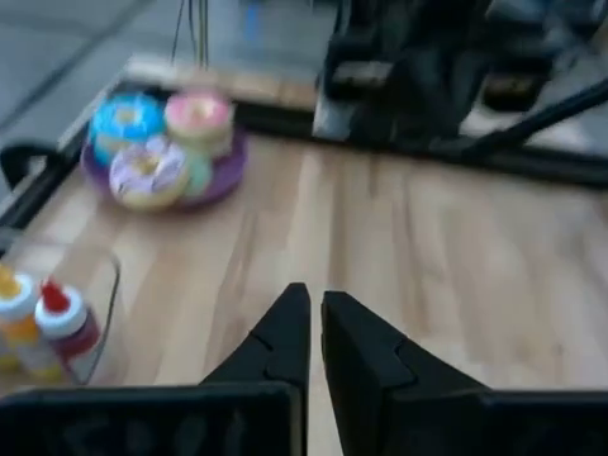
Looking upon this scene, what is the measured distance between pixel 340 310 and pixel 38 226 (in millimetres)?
416

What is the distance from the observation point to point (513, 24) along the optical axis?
341mm

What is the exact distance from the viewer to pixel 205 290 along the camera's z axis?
0.377m

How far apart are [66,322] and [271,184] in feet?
0.943

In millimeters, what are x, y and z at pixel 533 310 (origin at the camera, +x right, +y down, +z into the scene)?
(226, 82, 414)

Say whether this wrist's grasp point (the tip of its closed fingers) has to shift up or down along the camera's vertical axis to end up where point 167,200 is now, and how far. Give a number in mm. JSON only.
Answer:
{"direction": "up", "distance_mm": 48}

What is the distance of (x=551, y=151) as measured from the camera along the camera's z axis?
0.595 metres

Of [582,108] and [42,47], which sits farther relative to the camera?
[42,47]

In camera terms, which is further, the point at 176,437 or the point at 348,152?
the point at 348,152

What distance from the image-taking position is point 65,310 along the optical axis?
0.254 meters

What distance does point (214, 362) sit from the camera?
33.2cm

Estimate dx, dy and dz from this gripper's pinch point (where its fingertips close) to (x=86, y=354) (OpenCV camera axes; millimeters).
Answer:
(-155, 67, 165)

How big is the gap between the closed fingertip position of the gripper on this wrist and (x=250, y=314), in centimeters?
26.9

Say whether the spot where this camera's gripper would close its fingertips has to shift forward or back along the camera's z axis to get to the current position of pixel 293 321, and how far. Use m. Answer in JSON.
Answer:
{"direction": "back", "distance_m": 0.028}

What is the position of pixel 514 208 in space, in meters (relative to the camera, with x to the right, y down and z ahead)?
(0.260, -0.024, 0.519)

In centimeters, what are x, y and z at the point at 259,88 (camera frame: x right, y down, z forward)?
(-7.1, -21.7, 63.3)

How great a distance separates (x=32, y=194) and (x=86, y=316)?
235 mm

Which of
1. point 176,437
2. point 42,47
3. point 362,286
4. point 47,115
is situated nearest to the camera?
point 176,437

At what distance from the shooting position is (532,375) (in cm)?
36.5

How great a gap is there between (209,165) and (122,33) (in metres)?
2.633

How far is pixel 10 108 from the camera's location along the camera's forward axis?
73.83 inches

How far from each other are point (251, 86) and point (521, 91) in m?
0.397

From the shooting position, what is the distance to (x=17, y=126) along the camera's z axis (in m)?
1.775

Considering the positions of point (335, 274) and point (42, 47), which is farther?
point (42, 47)

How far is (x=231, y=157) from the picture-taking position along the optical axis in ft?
1.556

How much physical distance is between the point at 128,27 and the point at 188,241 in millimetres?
2776

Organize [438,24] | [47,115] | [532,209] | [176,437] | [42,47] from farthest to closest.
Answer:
[42,47]
[47,115]
[532,209]
[438,24]
[176,437]
